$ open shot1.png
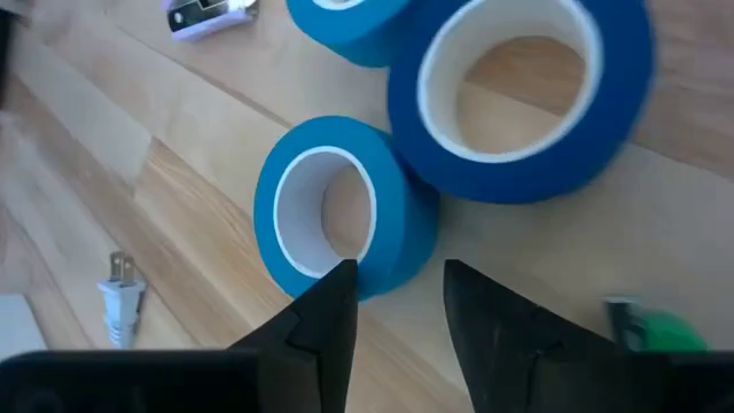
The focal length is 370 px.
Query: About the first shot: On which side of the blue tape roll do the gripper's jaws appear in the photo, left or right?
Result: Left.
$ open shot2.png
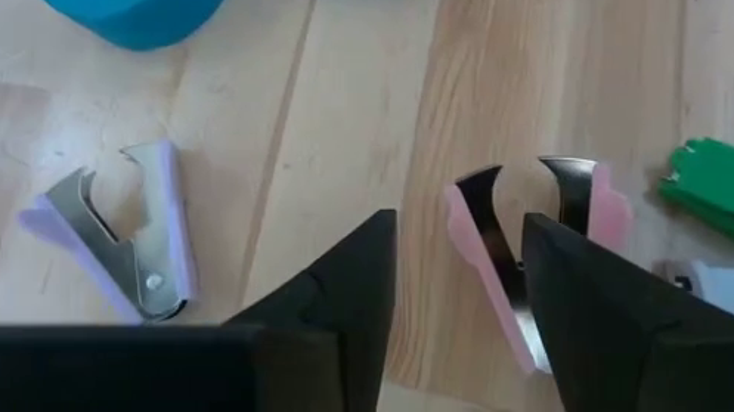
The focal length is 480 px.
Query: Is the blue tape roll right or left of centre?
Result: Left.
